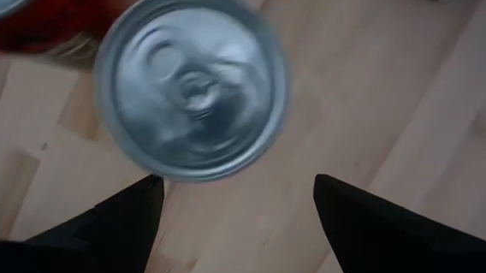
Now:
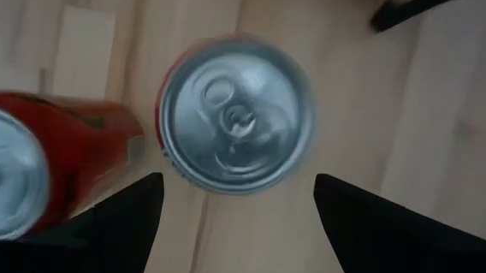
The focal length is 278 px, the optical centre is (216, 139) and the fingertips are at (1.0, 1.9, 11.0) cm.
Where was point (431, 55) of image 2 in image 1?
[478, 39]
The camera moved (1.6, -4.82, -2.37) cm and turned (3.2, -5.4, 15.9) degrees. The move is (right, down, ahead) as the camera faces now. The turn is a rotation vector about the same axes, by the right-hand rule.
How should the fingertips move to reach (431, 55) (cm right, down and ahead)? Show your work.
In image 1: (478, 39)
Lens distortion: small
With the camera's turn undone = (478, 39) rotated by (-3.2, 5.4, -15.9) degrees = (484, -28)
Shift in y = -28 - 55 = -83 px
Pixels from centre = -28 - 139 = -167 px
Depth = (focal length · move down - pixels from centre · move ahead) / shift = (278 · (-4.82) - (-167) · (-2.37)) / (-83) = (-1339.96 - 395.79) / (-83) = -1735.75 / (-83) = 20.9 cm
Right of the camera ≈ 16.4 cm
Down from the camera ≈ -6.5 cm
Offset = (right, down, depth) - fingertips = (16.4, -6.5, 20.9) - (1.0, 1.9, 11.0) = (15.4, -8.4, 9.9) cm
Would the fingertips close on that exact spot? no
